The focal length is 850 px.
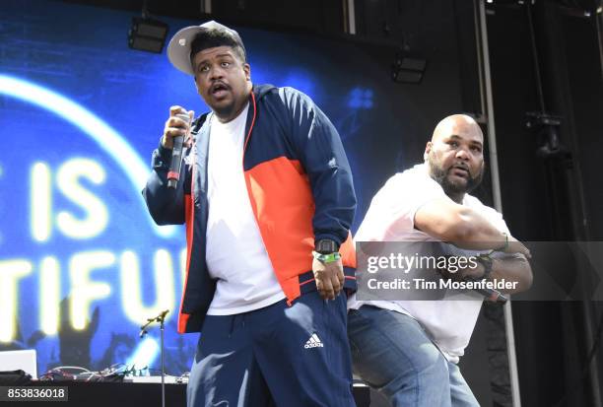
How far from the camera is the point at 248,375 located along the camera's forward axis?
2.33 m

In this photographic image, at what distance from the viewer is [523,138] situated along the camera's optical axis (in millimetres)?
7047

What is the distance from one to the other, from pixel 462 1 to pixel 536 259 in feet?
7.49

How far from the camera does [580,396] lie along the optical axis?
6.50 metres

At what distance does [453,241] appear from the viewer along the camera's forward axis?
8.33ft

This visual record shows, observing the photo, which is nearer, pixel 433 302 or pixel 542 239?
pixel 433 302

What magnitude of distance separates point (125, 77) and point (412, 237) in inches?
147

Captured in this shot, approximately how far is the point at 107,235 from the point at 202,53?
3.14 meters

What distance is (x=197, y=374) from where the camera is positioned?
241cm

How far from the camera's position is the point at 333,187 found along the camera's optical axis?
2.45 m

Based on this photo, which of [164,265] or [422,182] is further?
[164,265]

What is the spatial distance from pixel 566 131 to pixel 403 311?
4.62 meters

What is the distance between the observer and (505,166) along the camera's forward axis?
6.96 meters

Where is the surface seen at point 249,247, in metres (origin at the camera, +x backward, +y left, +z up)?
(-2.46, 0.15, -0.13)

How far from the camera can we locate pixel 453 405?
8.70 feet

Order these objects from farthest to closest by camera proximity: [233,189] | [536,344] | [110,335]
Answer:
[536,344]
[110,335]
[233,189]

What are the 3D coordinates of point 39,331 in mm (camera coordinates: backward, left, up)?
(-5344, 1642, -804)

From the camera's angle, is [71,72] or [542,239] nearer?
[71,72]

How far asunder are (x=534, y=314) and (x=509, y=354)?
1.51 ft

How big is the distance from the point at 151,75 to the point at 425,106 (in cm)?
216

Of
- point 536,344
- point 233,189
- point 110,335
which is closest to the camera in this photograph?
point 233,189

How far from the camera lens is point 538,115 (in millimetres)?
6652

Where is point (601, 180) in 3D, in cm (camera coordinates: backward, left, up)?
(-674, -238, 18)
